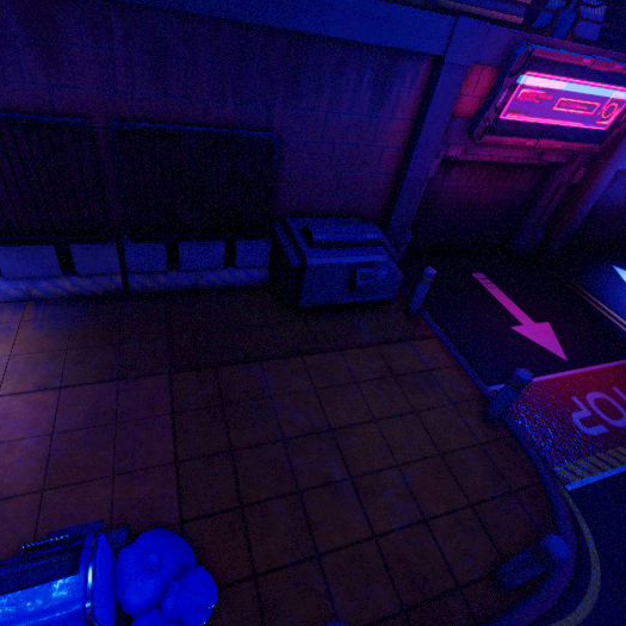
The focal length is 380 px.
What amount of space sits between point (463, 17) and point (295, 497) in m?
7.20

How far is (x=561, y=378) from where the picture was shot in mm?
7356

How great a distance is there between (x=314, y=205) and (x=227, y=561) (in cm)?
588

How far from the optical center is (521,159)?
897cm

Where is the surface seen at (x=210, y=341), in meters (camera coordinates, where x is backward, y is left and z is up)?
(-6.21, 1.68, -0.46)

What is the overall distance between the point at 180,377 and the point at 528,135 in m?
7.89

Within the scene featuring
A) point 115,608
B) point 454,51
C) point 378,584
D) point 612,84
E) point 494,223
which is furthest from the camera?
point 494,223

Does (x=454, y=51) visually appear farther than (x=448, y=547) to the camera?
Yes

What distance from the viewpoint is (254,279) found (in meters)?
7.37

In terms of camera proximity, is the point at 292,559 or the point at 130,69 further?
the point at 130,69

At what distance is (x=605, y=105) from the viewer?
295 inches

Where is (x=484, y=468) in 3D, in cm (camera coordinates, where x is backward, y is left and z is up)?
(-540, -237, -215)

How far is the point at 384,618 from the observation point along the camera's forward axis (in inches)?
154

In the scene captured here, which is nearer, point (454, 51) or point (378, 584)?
point (378, 584)

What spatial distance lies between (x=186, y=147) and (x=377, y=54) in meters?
3.36

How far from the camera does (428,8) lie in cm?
570

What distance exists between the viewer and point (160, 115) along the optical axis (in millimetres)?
5537

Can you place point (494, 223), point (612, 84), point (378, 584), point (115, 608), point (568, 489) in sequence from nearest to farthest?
point (115, 608) < point (378, 584) < point (568, 489) < point (612, 84) < point (494, 223)

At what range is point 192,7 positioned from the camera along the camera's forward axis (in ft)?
15.2

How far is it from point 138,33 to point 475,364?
24.3 feet

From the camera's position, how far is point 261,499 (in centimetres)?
454

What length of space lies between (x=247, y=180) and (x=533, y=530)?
21.7ft

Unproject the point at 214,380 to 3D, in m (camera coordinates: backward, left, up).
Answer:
(-5.65, 1.47, -1.00)
